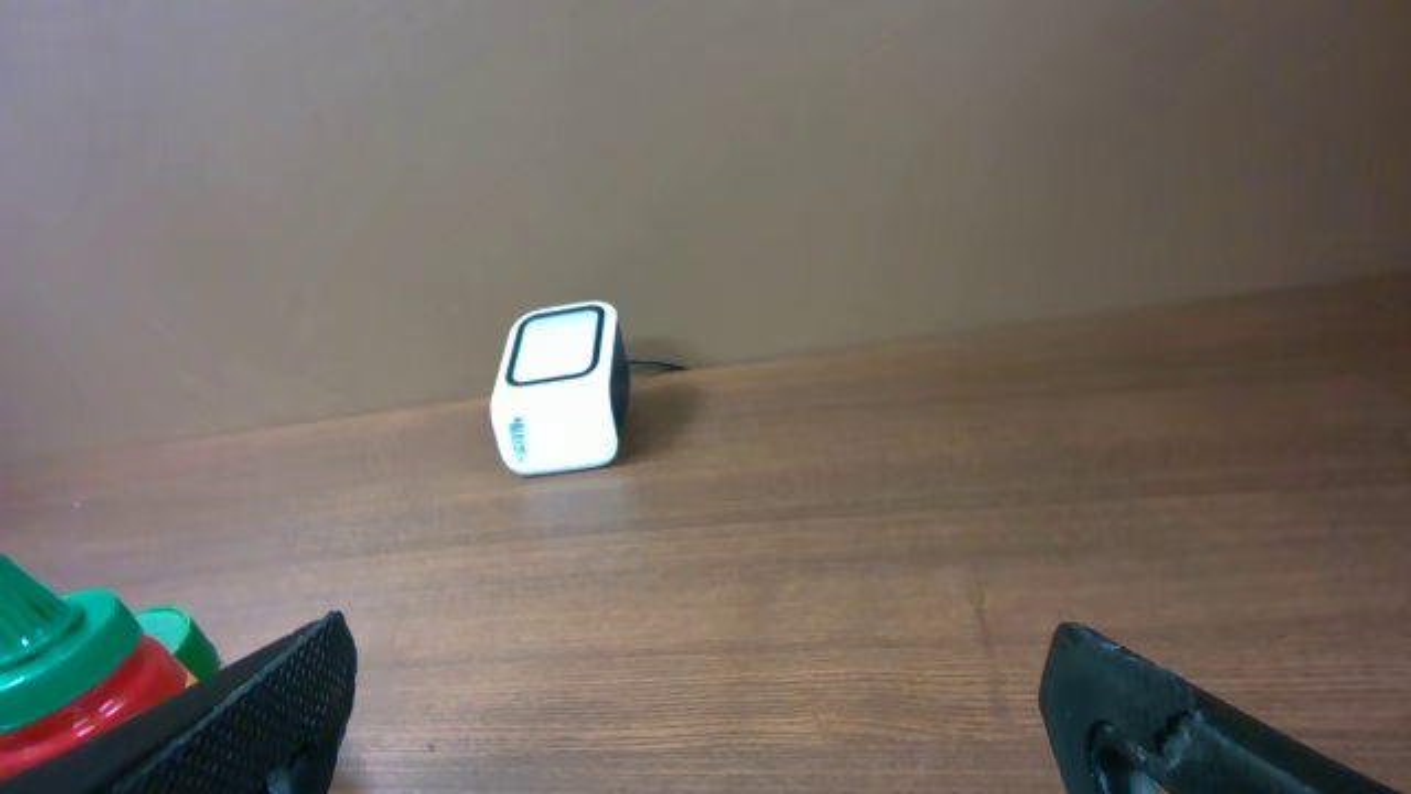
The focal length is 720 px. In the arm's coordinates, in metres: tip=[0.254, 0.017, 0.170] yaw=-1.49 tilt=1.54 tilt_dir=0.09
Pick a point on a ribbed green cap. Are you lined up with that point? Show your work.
Ribbed green cap: pixel (71, 636)
Spot straight below the gripper: below the image
Error right in the image: about -0.244 m
Error up in the image: about 0.118 m
Image right, in the arm's axes = (cos(yaw), sin(yaw)) = (cos(-1.49), sin(-1.49)) = (0.081, -0.997)
Image up, in the arm's axes = (-sin(yaw), cos(yaw)) = (0.997, 0.081)
Move = error right * image right + error up * image up = -0.244 * (0.081, -0.997) + 0.118 * (0.997, 0.081) = (0.098, 0.253) m
Target = tip + move = (0.254, 0.017) + (0.098, 0.253) = (0.352, 0.270) m
Length of the move = sqrt(0.098^2 + 0.253^2) = 0.271 m
Lined up (within 0.02 m)? 0.271 >= 0.02, so no
